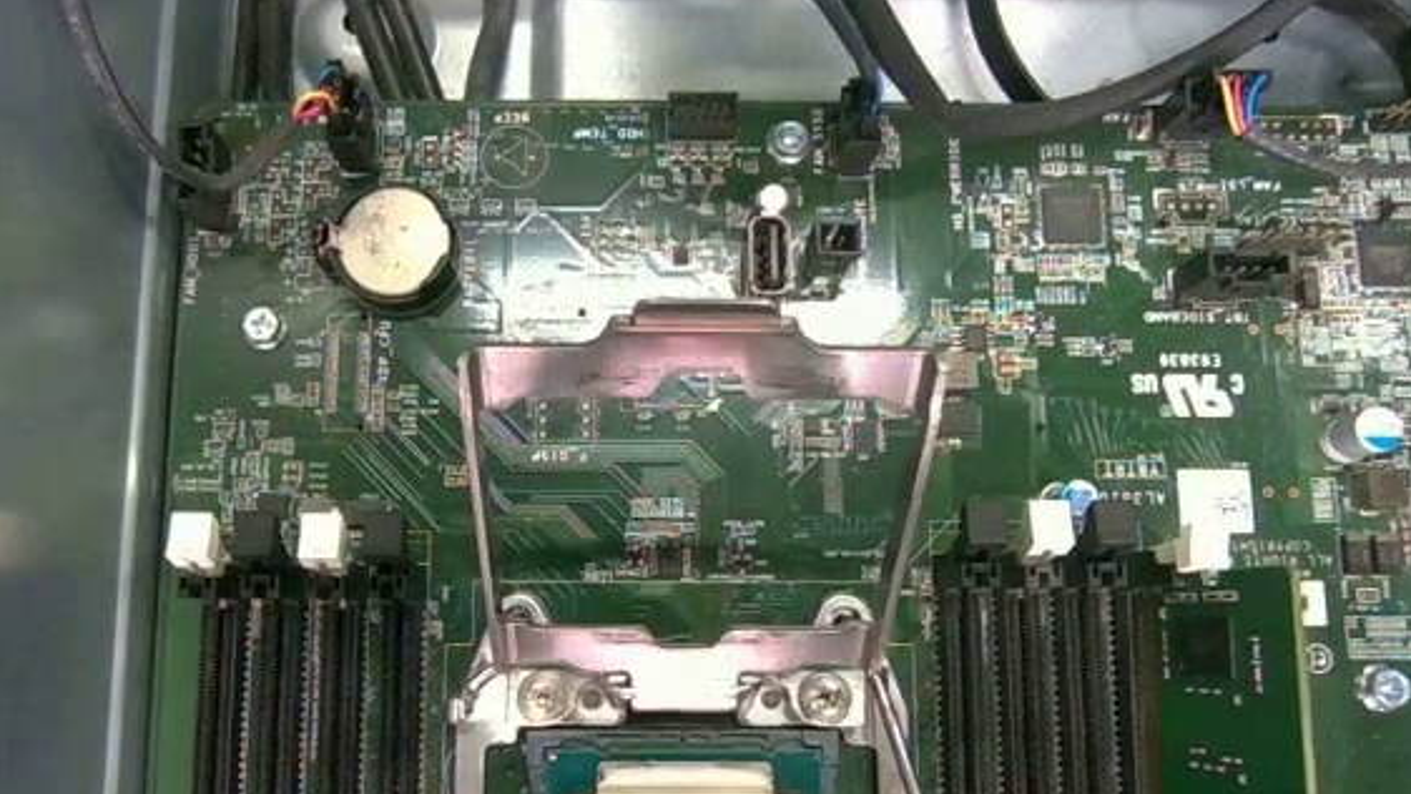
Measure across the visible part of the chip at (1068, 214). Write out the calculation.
True span ≈ 1.2 cm
Edge pixels: (1040, 214), (1103, 214)
Span in the image = 1103 − 1040 = 63 px
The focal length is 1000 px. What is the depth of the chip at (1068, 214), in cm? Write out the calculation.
Depth = focal length × true span ÷ span in the image = 1000 × 1.2 ÷ 63 = 19.0 cm
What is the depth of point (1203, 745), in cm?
15.1
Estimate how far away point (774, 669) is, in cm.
16.5
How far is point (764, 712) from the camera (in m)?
0.165
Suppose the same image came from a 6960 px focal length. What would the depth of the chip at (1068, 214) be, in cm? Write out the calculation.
Depth = focal length × true span ÷ span in the image = 6960 × 1.2 ÷ 63 = 132.6 cm
